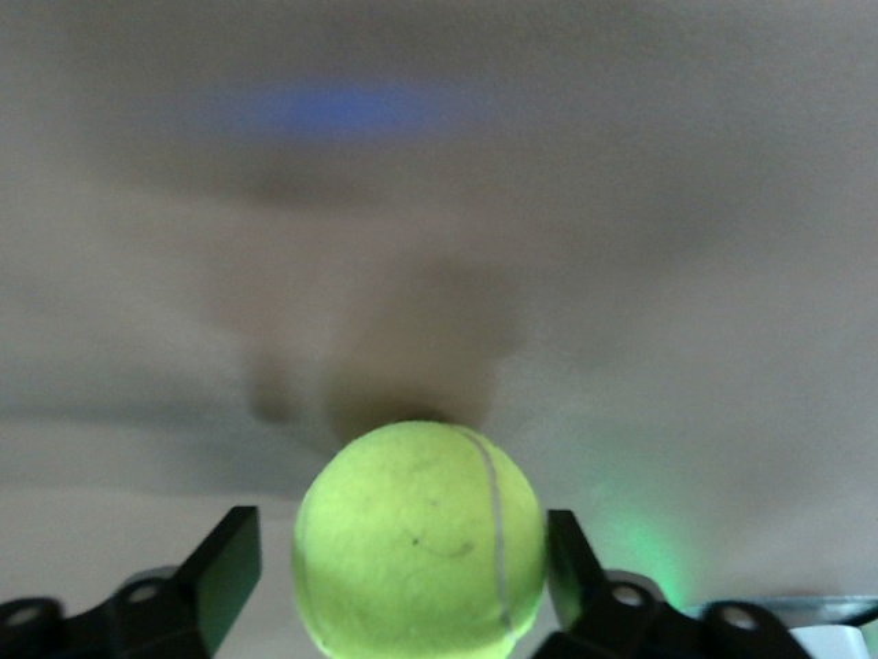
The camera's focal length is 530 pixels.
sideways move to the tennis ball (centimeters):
right 0.5
